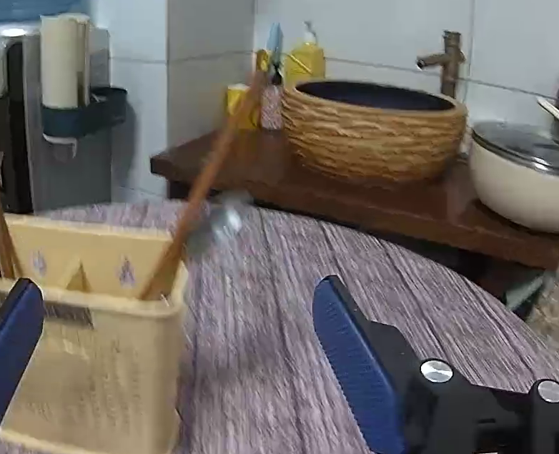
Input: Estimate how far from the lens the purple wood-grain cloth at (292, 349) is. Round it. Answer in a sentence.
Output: The purple wood-grain cloth at (292, 349) has a depth from the camera of 16 in.
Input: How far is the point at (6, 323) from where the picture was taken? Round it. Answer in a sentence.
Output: The camera sees the point at (6, 323) at a depth of 3 in.
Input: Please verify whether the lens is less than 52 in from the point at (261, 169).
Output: yep
